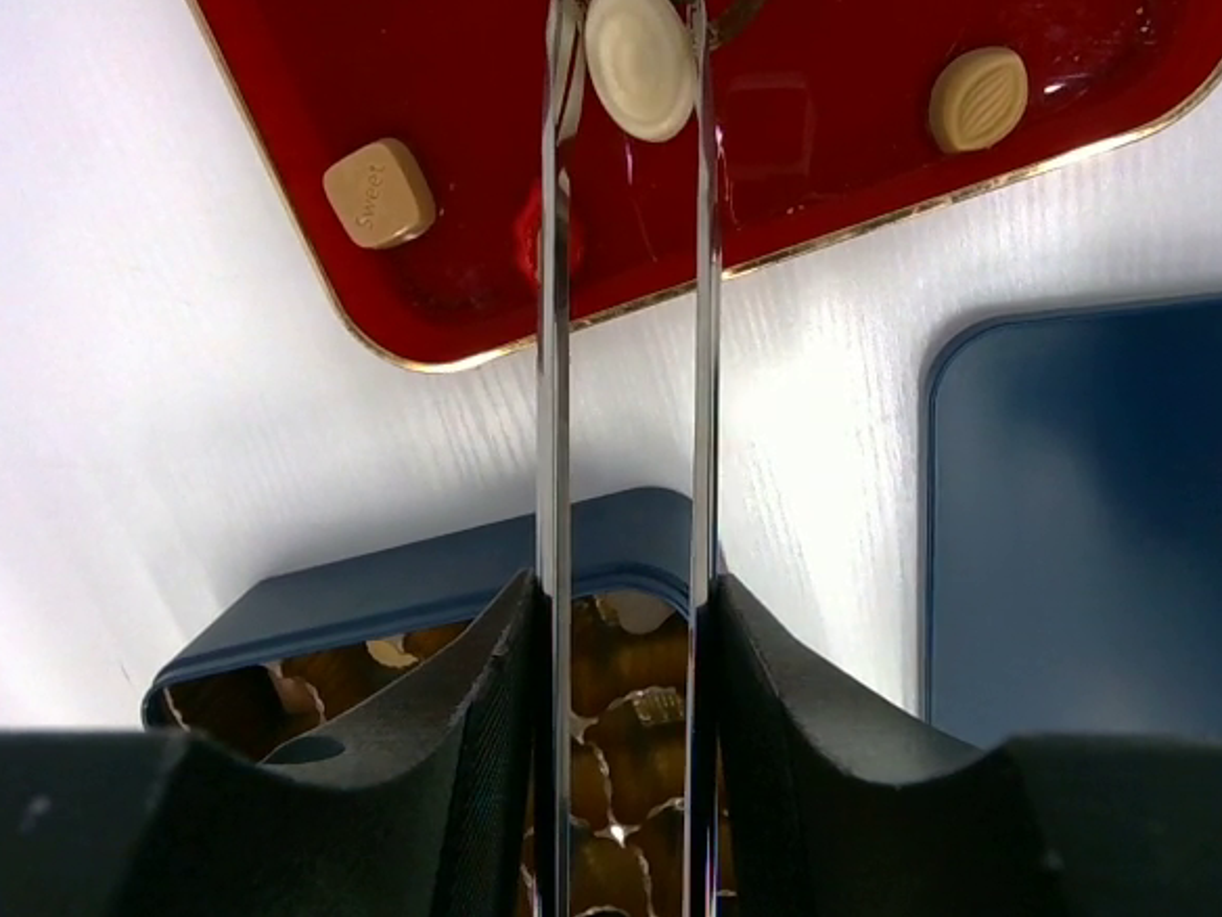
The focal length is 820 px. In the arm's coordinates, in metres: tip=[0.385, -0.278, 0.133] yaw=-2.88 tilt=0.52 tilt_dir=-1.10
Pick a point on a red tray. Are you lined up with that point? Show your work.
Red tray: pixel (825, 76)
Spot straight below the gripper: (672, 420)
Error right in the picture ≈ 0.038 m
Error up in the picture ≈ 0.095 m
Picture right, in the arm's axes = (cos(yaw), sin(yaw)) = (cos(-2.88), sin(-2.88)) = (-0.966, -0.259)
Picture up, in the arm's axes = (-sin(yaw), cos(yaw)) = (0.259, -0.966)
Move = error right × picture right + error up × picture up = 0.038 × (-0.966, -0.259) + 0.095 × (0.259, -0.966) = (-0.012, -0.102) m
New position = tip + move = (0.385, -0.278) + (-0.012, -0.102) = (0.373, -0.380) m
Distance to move = √((-0.012)² + (-0.102)²) = 0.103 m
Lined up (within 0.02 m)? 0.103 ≥ 0.02, so no
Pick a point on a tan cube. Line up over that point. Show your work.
Tan cube: pixel (379, 195)
Spot straight below the gripper: (672, 420)
Error right in the picture ≈ -0.082 m
Error up in the picture ≈ 0.065 m
Picture right, in the arm's axes = (cos(yaw), sin(yaw)) = (cos(-2.88), sin(-2.88)) = (-0.966, -0.259)
Picture up, in the arm's axes = (-sin(yaw), cos(yaw)) = (0.259, -0.966)
Move = error right × picture right + error up × picture up = -0.082 × (-0.966, -0.259) + 0.065 × (0.259, -0.966) = (0.096, -0.042) m
New position = tip + move = (0.385, -0.278) + (0.096, -0.042) = (0.481, -0.320) m
Distance to move = √(0.096² + (-0.042)²) = 0.105 m
Lined up before moving (within 0.02 m)? 0.105 ≥ 0.02, so no
